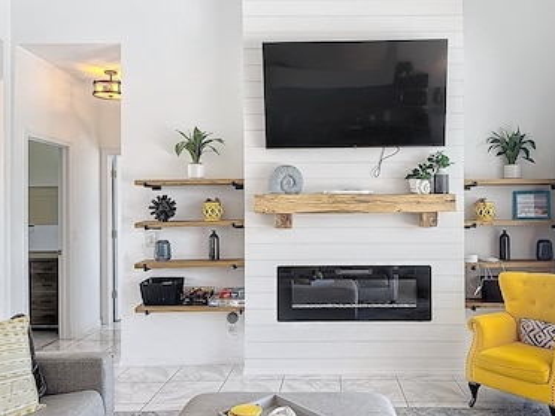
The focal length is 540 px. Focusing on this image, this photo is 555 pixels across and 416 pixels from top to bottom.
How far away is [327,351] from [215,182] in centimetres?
168

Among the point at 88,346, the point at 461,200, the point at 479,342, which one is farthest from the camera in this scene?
the point at 88,346

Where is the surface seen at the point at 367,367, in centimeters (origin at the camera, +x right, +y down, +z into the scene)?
(75, 131, 441)

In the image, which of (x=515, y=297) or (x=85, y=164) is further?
(x=85, y=164)

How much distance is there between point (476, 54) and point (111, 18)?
3181 mm

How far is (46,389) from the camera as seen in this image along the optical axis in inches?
105

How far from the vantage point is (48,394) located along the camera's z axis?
8.76 ft

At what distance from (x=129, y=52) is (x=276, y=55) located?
138cm

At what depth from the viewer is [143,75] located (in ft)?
15.8

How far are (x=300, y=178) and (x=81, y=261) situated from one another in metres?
2.90

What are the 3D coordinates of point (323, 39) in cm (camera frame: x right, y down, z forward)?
(38, -138, 440)

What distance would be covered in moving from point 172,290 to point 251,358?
87 cm

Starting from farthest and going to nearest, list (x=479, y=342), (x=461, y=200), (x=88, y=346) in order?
1. (x=88, y=346)
2. (x=461, y=200)
3. (x=479, y=342)

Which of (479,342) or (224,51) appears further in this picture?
(224,51)

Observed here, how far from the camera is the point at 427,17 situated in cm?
431

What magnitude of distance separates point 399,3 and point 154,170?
8.24ft

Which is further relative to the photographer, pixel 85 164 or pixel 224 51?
pixel 85 164

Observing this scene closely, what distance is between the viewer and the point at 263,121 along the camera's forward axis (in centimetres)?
448

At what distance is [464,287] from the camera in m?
4.38

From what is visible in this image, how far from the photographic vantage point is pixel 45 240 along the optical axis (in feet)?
21.1

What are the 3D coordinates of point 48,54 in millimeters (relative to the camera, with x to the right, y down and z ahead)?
(-2051, -1393, 5127)

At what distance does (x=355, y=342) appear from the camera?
175 inches

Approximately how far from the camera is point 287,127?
4.34 meters
